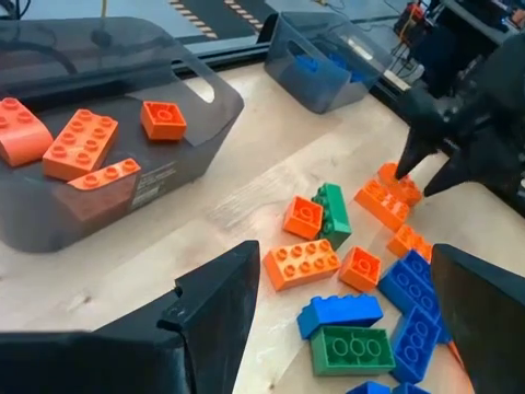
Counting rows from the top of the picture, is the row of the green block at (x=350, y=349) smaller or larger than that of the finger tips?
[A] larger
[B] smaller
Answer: [A]
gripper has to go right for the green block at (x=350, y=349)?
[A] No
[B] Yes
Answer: [B]
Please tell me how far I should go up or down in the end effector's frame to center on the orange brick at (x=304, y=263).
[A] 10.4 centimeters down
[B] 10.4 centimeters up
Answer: [A]
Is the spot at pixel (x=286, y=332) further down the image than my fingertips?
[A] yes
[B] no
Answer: [A]
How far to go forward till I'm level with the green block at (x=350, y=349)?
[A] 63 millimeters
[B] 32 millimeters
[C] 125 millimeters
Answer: [C]
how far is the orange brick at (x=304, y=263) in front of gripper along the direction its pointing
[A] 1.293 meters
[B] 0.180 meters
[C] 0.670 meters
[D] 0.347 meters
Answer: [B]
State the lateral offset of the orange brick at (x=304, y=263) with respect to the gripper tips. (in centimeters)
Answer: 1.9 centimeters to the left
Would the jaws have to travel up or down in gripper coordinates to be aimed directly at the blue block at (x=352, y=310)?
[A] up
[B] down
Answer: [B]
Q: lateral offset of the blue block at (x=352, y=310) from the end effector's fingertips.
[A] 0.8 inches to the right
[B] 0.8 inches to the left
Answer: [A]
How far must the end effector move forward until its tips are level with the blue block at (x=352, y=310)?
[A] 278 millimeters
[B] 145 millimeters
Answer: [B]
